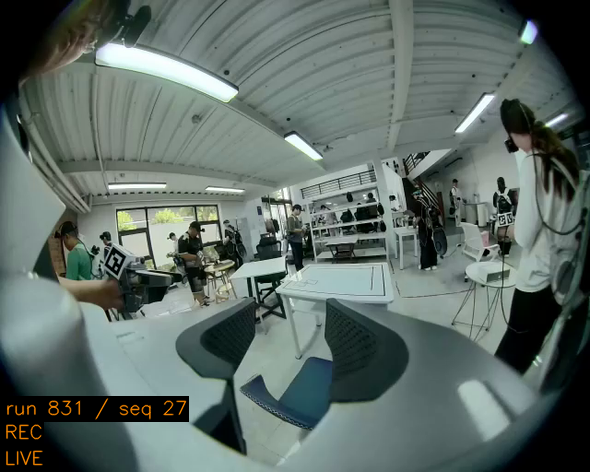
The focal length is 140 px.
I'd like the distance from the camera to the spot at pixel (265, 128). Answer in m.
1.69 metres

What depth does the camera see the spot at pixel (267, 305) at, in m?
2.11 metres

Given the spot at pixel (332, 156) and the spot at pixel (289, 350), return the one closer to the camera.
The spot at pixel (289, 350)

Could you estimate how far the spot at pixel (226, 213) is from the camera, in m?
5.42 metres

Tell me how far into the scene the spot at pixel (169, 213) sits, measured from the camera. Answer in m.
3.78 metres

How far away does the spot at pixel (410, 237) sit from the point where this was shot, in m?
3.86 metres

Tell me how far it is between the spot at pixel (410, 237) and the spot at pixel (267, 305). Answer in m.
4.76 metres

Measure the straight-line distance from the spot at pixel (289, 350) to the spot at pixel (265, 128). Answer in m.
2.77 metres

